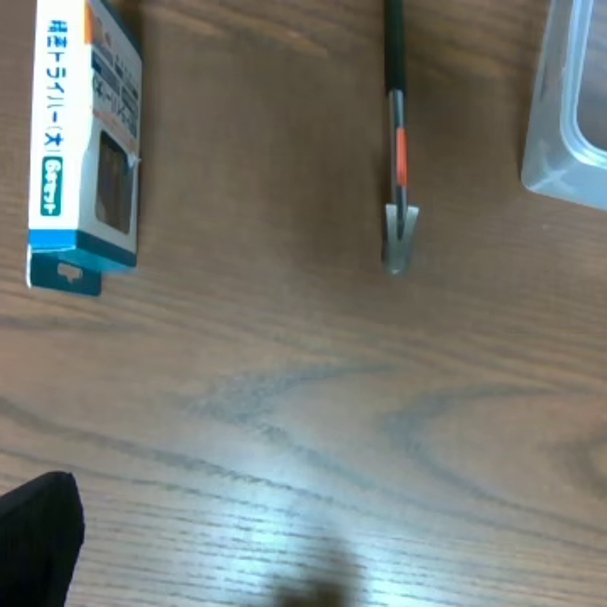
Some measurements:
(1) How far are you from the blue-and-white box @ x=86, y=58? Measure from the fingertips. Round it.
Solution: 25 centimeters
